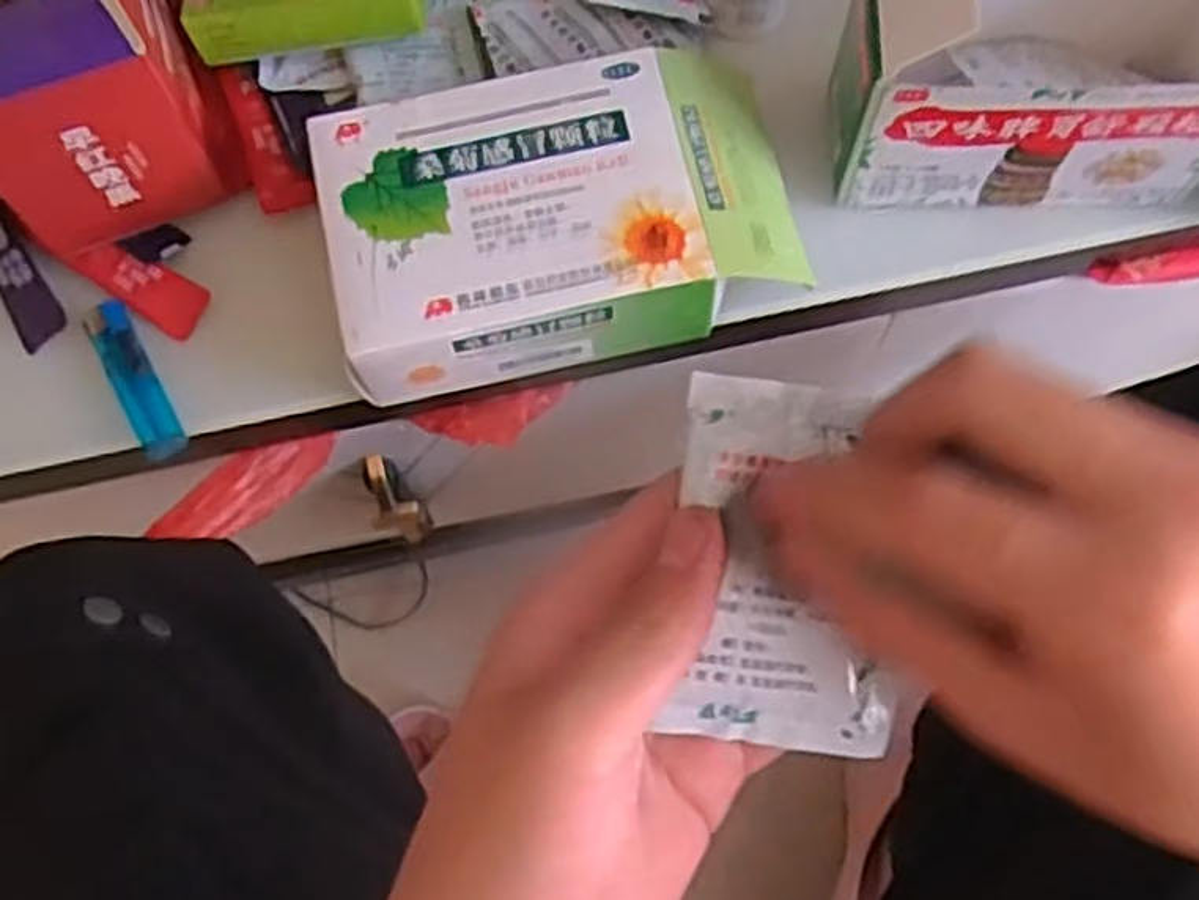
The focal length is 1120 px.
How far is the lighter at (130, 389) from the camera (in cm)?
50.7
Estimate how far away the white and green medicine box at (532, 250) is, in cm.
48.0
